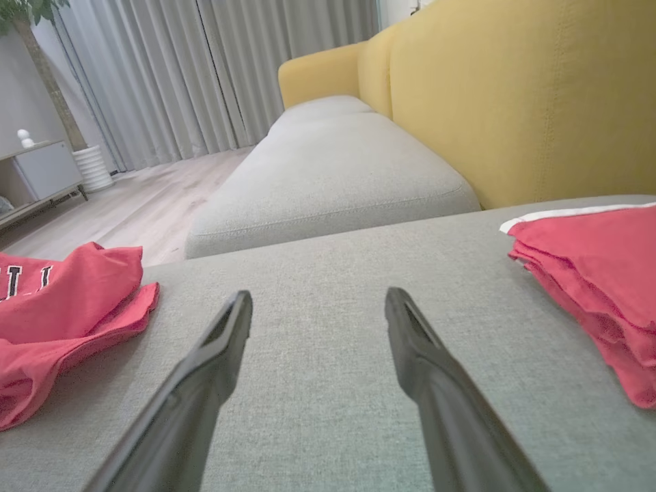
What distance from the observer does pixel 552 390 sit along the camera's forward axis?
0.173m

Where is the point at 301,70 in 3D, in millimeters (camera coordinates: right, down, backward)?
(-202, -1328, -2655)

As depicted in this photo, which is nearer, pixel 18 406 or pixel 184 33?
pixel 18 406

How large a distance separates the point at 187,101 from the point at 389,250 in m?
3.625

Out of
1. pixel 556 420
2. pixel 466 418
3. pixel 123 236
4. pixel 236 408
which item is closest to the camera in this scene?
pixel 466 418

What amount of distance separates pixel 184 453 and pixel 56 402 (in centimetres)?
23.9

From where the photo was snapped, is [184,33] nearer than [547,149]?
No

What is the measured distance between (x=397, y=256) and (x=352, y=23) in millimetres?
3444

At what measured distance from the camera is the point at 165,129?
3445 millimetres

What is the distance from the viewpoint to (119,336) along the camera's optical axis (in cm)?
25.7

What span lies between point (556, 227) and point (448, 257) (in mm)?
84

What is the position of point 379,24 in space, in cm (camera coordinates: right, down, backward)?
(45.2, -194.2, -311.0)

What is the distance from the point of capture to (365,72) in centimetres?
202.7

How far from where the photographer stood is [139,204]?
2.250 meters

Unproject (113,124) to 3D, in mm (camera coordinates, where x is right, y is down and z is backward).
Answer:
(-2173, -1239, -3397)

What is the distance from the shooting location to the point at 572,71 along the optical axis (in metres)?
0.447

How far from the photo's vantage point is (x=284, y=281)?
309 millimetres

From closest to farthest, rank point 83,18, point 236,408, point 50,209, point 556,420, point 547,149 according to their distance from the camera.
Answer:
point 556,420 → point 236,408 → point 547,149 → point 50,209 → point 83,18

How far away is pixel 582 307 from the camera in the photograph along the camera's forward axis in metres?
0.190

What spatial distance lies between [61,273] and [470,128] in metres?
0.697

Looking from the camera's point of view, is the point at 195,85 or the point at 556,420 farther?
the point at 195,85

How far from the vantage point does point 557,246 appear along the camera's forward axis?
226 millimetres

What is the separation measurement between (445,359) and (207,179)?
2.670 metres
